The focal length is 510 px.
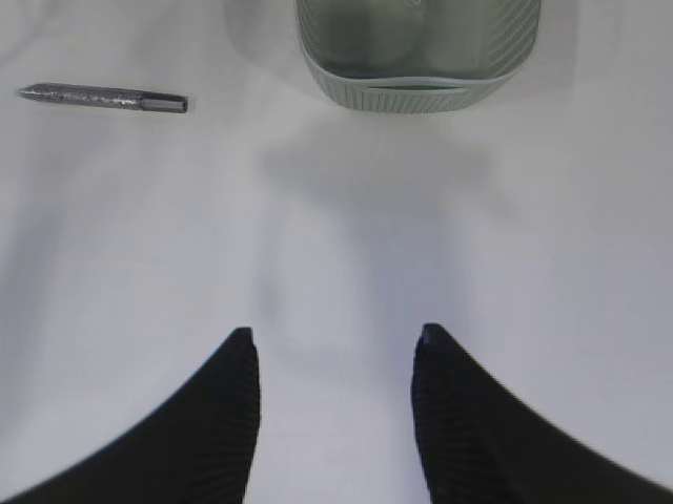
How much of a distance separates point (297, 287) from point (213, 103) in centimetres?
15.9

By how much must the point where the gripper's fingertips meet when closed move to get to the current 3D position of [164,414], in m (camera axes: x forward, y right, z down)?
(-0.039, -0.026, 0.003)

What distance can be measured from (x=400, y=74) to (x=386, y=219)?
0.384 feet

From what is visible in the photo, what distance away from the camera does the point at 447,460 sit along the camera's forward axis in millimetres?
93

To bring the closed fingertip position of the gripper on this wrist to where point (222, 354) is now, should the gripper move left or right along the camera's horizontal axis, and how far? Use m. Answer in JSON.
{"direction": "left", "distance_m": 0.021}

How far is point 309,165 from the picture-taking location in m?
0.400

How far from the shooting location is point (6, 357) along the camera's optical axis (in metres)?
0.389

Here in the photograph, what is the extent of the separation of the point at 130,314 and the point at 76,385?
0.065m

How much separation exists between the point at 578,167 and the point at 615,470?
14.55 inches

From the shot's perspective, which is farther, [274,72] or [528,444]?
[274,72]

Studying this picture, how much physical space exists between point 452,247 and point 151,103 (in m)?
0.256

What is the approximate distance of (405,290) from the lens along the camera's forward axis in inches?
15.26

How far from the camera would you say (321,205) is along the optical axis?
0.396 meters

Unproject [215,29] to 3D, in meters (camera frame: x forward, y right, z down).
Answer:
(0.415, -0.098, -0.161)

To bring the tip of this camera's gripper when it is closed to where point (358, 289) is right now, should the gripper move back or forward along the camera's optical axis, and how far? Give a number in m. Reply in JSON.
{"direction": "forward", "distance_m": 0.267}

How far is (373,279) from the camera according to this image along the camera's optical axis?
38.9 centimetres

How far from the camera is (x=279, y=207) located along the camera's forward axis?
15.63 inches

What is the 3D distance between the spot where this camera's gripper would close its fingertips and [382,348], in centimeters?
27.1

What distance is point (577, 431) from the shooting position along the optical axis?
374 millimetres

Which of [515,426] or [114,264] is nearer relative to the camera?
[515,426]

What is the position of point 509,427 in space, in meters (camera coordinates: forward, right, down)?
(0.077, 0.025, 0.029)

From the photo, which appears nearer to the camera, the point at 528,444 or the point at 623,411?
the point at 528,444

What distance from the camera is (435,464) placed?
10.2 centimetres

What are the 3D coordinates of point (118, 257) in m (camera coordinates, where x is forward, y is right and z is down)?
(0.395, -0.168, 0.020)

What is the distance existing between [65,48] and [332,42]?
0.213 metres
